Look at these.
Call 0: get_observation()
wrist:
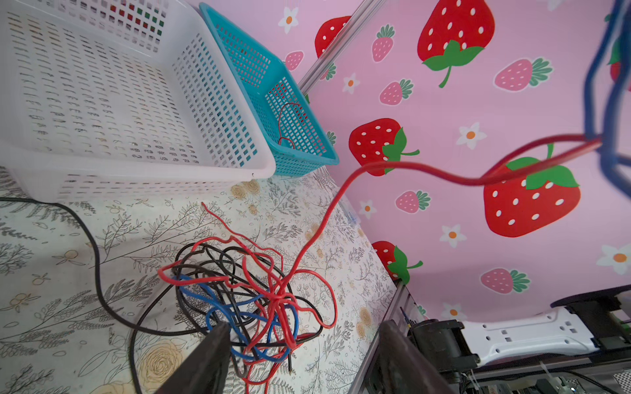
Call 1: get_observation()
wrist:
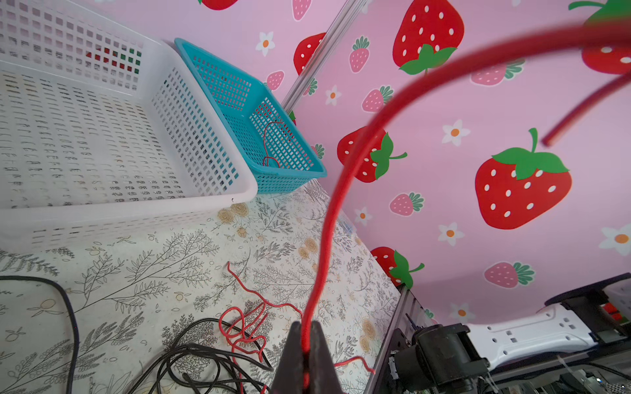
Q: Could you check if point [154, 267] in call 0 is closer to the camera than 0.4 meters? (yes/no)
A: yes
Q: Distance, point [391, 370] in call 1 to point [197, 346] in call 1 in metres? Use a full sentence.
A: The distance separating point [391, 370] in call 1 and point [197, 346] in call 1 is roughly 0.356 meters.
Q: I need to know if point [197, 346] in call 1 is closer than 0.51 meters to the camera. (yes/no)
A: yes
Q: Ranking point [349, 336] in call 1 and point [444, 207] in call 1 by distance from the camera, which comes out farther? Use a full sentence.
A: Of point [349, 336] in call 1 and point [444, 207] in call 1, the one with the larger depth is point [444, 207] in call 1.
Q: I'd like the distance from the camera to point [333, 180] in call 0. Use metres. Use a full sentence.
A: The range from the camera to point [333, 180] in call 0 is 0.739 meters.
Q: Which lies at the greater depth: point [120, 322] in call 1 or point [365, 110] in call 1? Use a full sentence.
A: Between point [120, 322] in call 1 and point [365, 110] in call 1, the object deeper in the scene is point [365, 110] in call 1.
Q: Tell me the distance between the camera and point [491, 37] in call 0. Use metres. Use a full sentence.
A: Judging by eye, point [491, 37] in call 0 is 0.541 meters from the camera.
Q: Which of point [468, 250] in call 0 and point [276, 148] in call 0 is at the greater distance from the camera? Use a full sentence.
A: Measured from the camera, the farther of point [468, 250] in call 0 and point [276, 148] in call 0 is point [468, 250] in call 0.
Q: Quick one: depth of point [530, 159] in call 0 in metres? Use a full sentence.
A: Point [530, 159] in call 0 appears at a camera distance of 0.527 meters.
